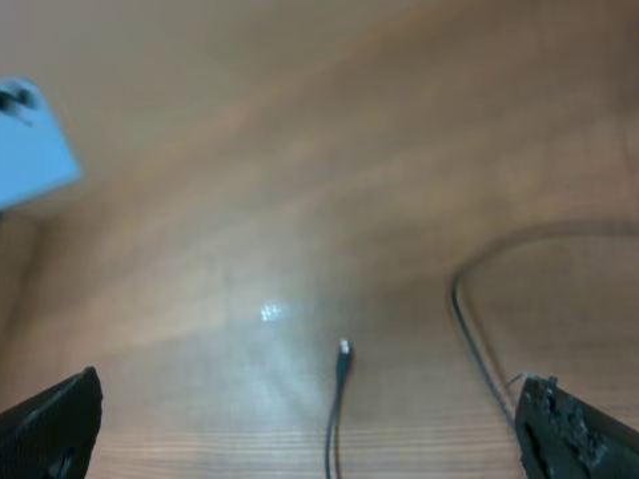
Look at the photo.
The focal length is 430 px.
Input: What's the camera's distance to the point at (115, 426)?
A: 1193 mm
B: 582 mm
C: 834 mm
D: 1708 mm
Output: B
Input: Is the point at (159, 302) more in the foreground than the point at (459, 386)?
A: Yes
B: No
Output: B
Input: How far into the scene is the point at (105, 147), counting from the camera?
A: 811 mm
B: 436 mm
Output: A
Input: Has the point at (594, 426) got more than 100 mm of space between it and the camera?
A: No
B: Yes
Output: A
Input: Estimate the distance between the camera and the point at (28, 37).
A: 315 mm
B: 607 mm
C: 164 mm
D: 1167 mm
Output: B
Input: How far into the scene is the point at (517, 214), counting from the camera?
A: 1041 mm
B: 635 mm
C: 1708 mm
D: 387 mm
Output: D
